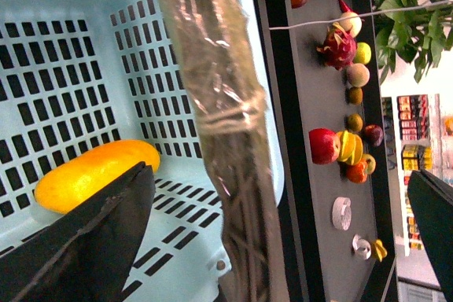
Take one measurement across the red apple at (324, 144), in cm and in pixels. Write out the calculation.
Actual size ≈ 9.3 cm
Edge pixels: (324, 128), (324, 163)
Size in the image = 163 − 128 = 35 px
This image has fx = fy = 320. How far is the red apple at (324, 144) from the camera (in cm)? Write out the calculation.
Depth = focal length × actual size / size in the image = 320 × 9.3 / 35 = 85.0 cm
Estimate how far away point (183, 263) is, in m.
0.228
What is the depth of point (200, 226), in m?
0.271
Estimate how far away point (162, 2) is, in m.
0.068
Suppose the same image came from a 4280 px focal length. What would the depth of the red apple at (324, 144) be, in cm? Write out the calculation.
Depth = focal length × actual size / size in the image = 4280 × 9.3 / 35 = 1137.3 cm
